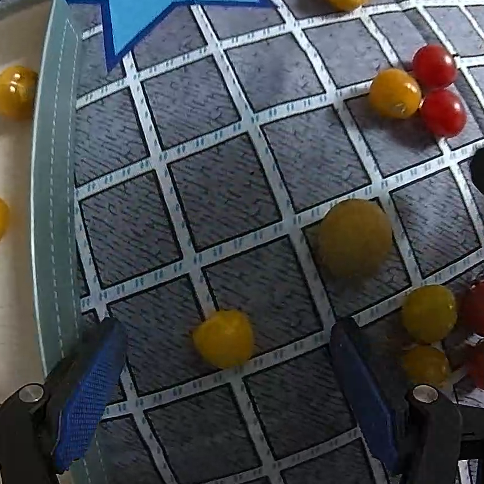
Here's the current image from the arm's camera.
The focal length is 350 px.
**Question:** Exceeds 3.9 cm in width: the yellow fruit at column 223, row 339? True or false?
**Answer:** False.

**Question:** Depth reading at the yellow cherry tomato at column 429, row 310?
**Answer:** Roughly 10.8 cm.

